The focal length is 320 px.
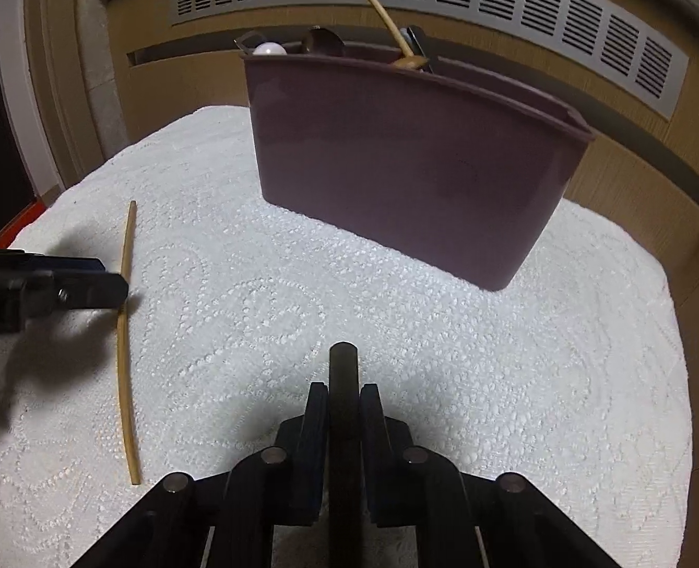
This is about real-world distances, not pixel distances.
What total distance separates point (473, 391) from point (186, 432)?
12.6 cm

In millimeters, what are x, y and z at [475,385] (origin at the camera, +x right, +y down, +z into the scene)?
(58, 45, 134)

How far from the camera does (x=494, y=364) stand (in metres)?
0.141

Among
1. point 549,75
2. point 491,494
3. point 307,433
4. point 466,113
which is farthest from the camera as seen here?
point 549,75

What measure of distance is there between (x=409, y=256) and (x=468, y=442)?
0.108 meters

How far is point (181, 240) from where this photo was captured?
18.3 centimetres

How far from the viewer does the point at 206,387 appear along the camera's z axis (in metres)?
0.123

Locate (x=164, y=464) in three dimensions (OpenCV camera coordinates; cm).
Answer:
(-7.5, 7.1, 9.8)

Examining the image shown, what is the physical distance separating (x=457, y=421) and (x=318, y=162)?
0.148 meters

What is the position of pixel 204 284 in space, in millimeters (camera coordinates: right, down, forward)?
(-78, -1, 161)

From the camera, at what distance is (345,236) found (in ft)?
0.633

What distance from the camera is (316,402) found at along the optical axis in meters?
0.104

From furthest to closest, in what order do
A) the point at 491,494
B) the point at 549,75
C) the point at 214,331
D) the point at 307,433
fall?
1. the point at 549,75
2. the point at 214,331
3. the point at 307,433
4. the point at 491,494

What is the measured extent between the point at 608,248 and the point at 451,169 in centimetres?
20.0

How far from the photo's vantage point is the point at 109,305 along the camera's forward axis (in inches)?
5.00

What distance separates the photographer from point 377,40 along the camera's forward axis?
0.246 meters

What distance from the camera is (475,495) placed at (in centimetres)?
6.4

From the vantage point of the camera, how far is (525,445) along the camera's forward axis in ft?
0.372

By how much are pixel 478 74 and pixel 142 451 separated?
262 millimetres

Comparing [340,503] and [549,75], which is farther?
[549,75]

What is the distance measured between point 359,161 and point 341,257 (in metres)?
0.055

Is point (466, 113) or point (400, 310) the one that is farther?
point (400, 310)
